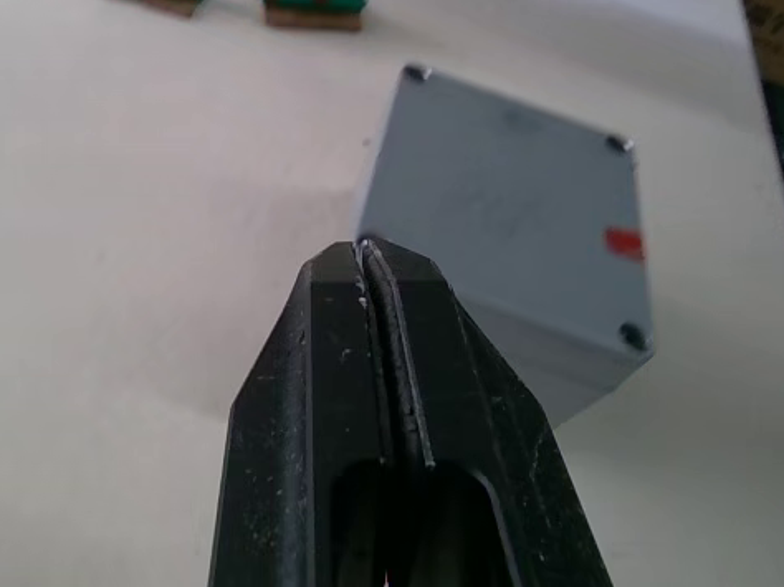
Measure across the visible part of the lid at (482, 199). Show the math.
Real size ~ 7.1 cm
Opposite edges: (378, 162), (642, 257)
Size in the image = sqrt((642 - 378)**2 + (257 - 162)**2) = 281 px
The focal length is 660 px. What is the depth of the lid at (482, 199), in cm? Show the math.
Distance = focal length * real size / size in the image = 660 * 7.1 / 281 = 16.7 cm
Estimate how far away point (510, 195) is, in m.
0.17
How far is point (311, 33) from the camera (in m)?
0.29
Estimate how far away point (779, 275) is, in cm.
25.6
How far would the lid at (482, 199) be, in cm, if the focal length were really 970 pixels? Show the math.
Distance = focal length * real size / size in the image = 970 * 7.1 / 281 = 24.5 cm
